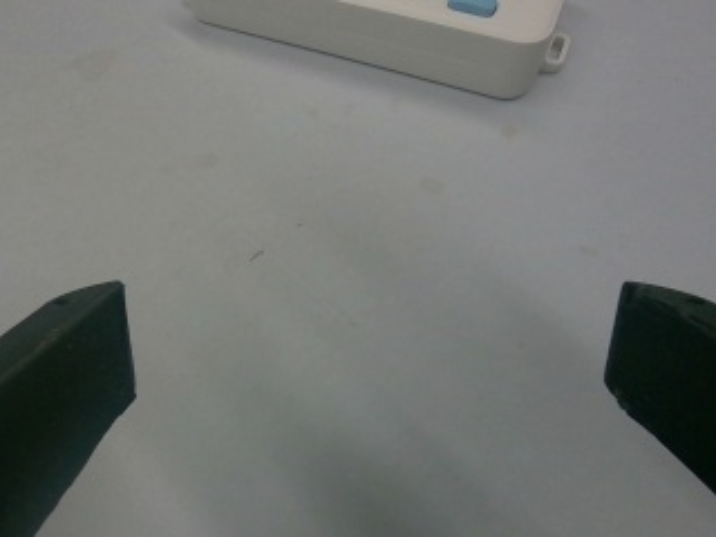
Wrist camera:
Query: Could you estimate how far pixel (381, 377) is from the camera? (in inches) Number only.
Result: 5.9
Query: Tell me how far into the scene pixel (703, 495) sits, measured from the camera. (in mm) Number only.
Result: 138
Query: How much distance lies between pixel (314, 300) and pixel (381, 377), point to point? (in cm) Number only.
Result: 3.4
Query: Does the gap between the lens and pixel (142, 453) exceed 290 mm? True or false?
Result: false
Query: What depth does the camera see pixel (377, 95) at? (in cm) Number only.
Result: 20.9
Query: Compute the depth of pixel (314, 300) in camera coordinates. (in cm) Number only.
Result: 16.3
